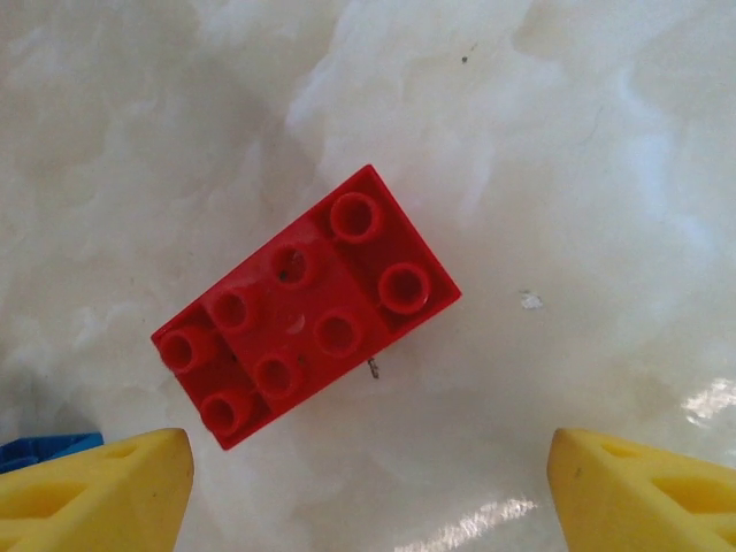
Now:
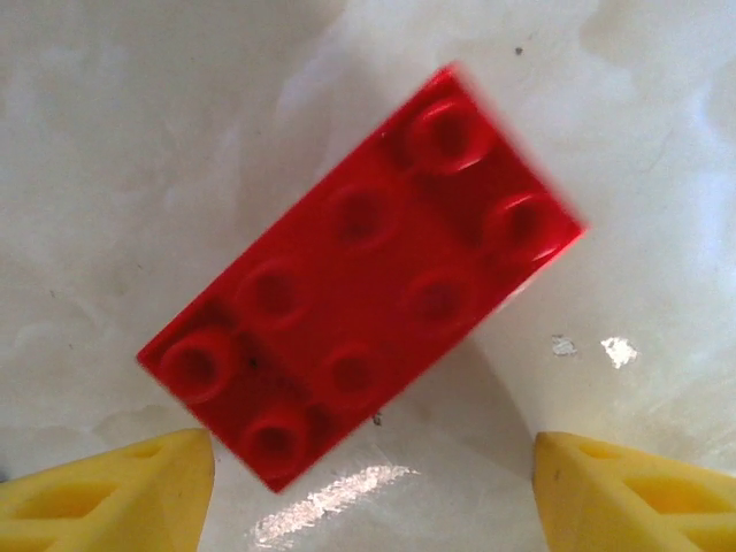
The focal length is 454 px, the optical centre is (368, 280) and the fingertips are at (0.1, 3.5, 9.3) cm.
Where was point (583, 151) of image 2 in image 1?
[526, 131]
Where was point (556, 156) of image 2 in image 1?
[503, 139]
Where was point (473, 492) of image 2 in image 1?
[465, 441]
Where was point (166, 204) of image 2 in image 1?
[209, 204]
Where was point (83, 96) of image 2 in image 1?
[154, 132]
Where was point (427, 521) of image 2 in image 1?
[426, 468]
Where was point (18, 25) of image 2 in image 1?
[115, 90]
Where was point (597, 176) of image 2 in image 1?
[541, 151]
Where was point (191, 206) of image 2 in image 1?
[226, 204]
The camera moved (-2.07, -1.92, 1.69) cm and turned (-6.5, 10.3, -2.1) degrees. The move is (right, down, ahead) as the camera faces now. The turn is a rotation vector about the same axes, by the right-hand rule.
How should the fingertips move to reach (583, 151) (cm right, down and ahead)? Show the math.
Match in image 1: (526, 131)
Lens distortion: small
Corrected for the turn = (526, 131) rotated by (6.5, -10.3, 2.1) degrees = (450, 84)
Disparity in x = 450 − 583 = -133 px
Pixels from centre = 450 − 368 = 82 px
Depth = (focal length × move right − pixels from centre × move ahead) ÷ disparity = (454 × (-2.07) − 82 × 1.69) ÷ (-133) = (-939.78 − 138.58) ÷ (-133) = -1078.36 ÷ (-133) = 8.1 cm
Right of the camera = (x − centre x) × depth ÷ focal length = (583 − 368) × 8.1 ÷ 454 = 3.8 cm
Down from the camera = (y − centre y) × depth ÷ focal length = (151 − 280) × 8.1 ÷ 454 = -2.3 cm
Offset = (right, down, depth) − fingertips = (3.8, -2.3, 8.1) − (0.1, 3.5, 9.3) = (3.7, -5.8, -1.2) cm
Between the fingers? no
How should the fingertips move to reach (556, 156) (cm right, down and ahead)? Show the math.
Match in image 1: (503, 139)
Lens distortion: small
Corrected for the turn = (503, 139) rotated by (6.5, -10.3, 2.1) degrees = (427, 90)
Disparity in x = 427 − 556 = -129 px
Pixels from centre = 427 − 368 = 59 px
Depth = (focal length × move right − pixels from centre × move ahead) ÷ disparity = (454 × (-2.07) − 59 × 1.69) ÷ (-129) = (-939.78 − 99.71) ÷ (-129) = -1039.49 ÷ (-129) = 8.1 cm
Right of the camera = (x − centre x) × depth ÷ focal length = (556 − 368) × 8.1 ÷ 454 = 3.4 cm
Down from the camera = (y − centre y) × depth ÷ focal length = (156 − 280) × 8.1 ÷ 454 = -2.2 cm
Offset = (right, down, depth) − fingertips = (3.4, -2.2, 8.1) − (0.1, 3.5, 9.3) = (3.3, -5.7, -1.2) cm
Between the fingers? no
